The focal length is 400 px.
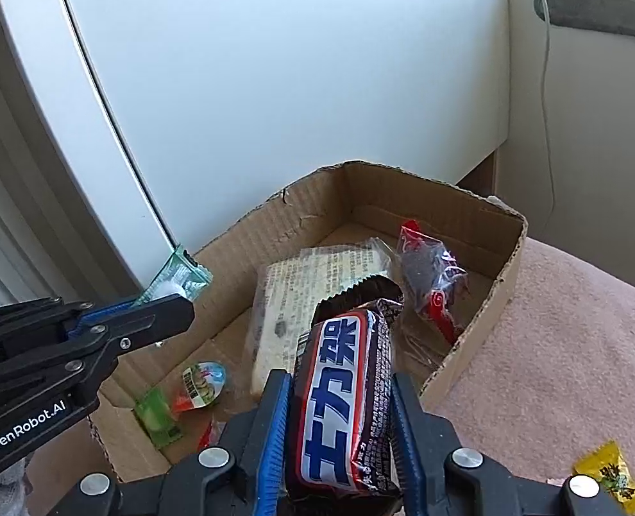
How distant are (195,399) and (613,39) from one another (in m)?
0.680

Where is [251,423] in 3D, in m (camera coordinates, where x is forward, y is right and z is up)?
(0.092, -0.017, -0.041)

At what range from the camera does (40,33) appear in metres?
0.162

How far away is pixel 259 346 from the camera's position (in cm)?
21.8

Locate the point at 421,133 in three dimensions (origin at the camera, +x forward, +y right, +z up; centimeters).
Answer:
(47.6, 13.1, 16.0)

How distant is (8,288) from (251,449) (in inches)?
15.10

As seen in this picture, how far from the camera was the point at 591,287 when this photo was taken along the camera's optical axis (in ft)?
0.779

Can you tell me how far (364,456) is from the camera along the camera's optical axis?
0.286ft

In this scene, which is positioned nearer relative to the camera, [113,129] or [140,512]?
[140,512]

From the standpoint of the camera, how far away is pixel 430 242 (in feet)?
0.783

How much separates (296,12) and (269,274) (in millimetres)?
220

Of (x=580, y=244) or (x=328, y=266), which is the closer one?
(x=328, y=266)

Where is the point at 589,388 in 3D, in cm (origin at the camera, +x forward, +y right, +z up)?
(18.7, 16.3, -7.6)

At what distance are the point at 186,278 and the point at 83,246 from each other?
0.266m

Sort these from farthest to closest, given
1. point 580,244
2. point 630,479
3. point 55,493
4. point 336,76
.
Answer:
point 580,244
point 336,76
point 55,493
point 630,479

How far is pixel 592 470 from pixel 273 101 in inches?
13.58

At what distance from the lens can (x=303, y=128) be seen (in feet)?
1.139

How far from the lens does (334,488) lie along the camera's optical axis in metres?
0.085

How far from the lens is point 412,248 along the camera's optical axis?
0.791ft

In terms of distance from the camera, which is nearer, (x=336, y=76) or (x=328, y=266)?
(x=328, y=266)

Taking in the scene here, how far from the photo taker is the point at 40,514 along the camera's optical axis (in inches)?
7.38

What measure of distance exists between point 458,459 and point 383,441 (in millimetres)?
25

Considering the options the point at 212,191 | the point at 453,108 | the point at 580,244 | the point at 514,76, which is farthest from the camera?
the point at 580,244
